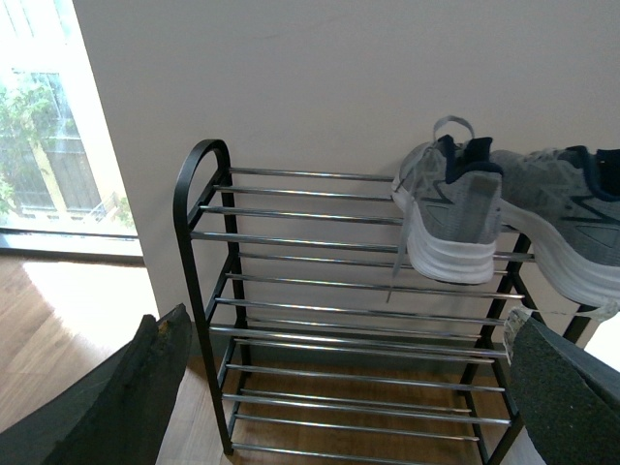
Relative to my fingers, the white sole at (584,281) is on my right.
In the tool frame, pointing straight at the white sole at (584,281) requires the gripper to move down.
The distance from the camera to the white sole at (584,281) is 32.4 cm.
